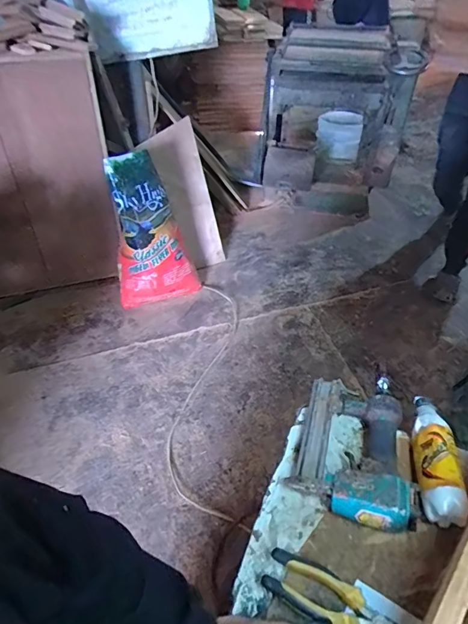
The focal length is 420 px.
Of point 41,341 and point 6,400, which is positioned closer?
point 6,400

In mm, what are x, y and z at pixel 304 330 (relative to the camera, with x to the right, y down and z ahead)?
(320, 86, 1925)

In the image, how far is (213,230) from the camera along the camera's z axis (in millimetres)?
2261

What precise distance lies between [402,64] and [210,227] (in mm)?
1263

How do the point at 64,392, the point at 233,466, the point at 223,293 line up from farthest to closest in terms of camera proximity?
1. the point at 223,293
2. the point at 64,392
3. the point at 233,466

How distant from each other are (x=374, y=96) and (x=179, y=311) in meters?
1.572

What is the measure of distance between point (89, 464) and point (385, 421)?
3.824ft

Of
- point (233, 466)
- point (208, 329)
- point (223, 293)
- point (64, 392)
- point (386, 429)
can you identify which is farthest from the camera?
point (223, 293)

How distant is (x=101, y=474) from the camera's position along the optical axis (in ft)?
4.762

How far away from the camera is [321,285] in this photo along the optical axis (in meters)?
2.201

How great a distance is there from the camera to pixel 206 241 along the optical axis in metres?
2.267

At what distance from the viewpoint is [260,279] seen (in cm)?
222.1

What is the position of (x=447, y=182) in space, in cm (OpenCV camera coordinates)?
(108.7, -65.9, 214.6)

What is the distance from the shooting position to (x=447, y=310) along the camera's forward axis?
79.80 inches

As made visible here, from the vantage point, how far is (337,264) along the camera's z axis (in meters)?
2.309

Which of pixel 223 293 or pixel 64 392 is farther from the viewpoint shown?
pixel 223 293

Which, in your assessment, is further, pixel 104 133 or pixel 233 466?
pixel 104 133

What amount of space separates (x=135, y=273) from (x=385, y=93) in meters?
1.636

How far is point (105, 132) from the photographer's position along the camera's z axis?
2046mm

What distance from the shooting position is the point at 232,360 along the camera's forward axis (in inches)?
71.46

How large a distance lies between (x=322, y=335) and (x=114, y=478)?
1038 millimetres

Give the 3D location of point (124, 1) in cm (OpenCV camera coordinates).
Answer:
(-53.6, -151.6, 206.0)

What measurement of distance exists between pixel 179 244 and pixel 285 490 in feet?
4.865
